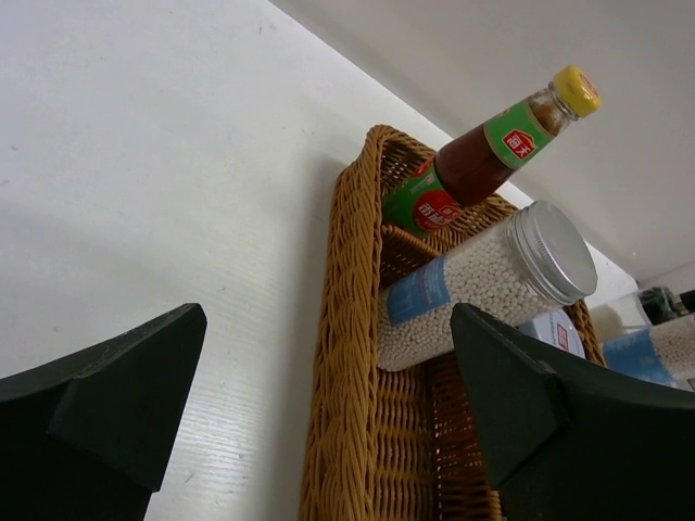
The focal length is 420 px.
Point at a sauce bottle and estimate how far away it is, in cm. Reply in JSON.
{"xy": [478, 163], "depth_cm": 30.1}
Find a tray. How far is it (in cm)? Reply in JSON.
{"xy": [348, 327], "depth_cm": 26.4}
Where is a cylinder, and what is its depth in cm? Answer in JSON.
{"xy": [478, 283], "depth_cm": 23.5}
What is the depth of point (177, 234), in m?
0.272
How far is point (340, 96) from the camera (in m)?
0.469
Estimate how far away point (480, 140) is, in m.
0.297
